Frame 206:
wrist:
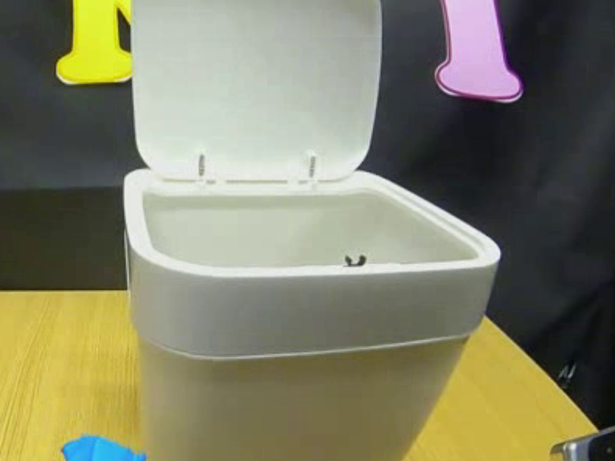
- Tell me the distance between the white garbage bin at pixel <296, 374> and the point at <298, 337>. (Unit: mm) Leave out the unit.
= 26
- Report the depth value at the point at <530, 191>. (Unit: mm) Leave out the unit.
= 851
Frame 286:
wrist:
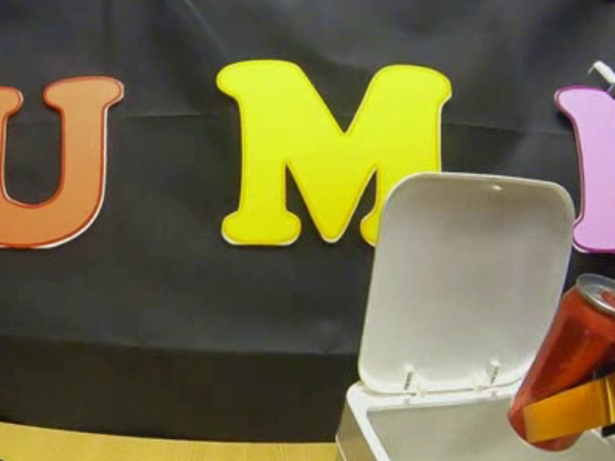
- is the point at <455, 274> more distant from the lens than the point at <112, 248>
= no
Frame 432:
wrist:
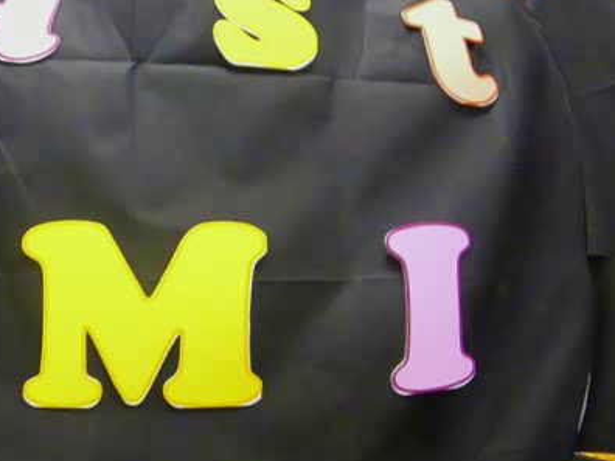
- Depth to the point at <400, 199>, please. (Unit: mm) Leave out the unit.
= 793
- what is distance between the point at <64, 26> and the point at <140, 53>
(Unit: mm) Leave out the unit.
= 128
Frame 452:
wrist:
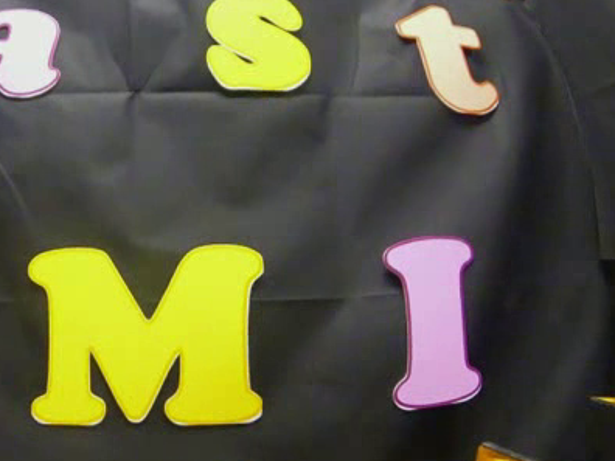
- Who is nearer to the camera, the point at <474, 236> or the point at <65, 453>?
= point at <65, 453>
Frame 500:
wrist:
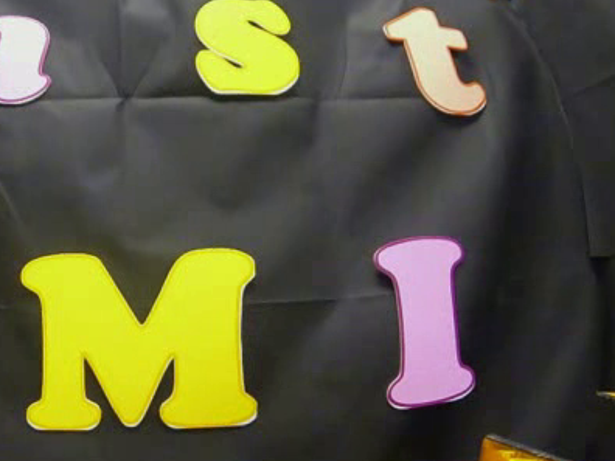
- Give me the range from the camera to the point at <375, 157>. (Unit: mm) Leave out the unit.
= 805
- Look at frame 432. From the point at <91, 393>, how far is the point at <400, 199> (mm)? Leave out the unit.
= 565
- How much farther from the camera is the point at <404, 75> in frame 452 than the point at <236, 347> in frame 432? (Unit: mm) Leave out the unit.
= 205
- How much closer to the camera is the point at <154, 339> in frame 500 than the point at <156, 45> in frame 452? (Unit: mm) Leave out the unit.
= 101
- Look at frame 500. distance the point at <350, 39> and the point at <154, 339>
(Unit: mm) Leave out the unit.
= 681
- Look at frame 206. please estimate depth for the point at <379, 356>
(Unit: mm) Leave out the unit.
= 236
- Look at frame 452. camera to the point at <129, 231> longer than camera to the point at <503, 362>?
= no
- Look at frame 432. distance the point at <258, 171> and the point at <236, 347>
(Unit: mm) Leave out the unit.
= 278
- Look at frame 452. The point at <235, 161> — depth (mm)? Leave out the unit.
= 716
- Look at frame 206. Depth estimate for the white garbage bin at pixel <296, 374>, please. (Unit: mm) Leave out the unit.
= 223
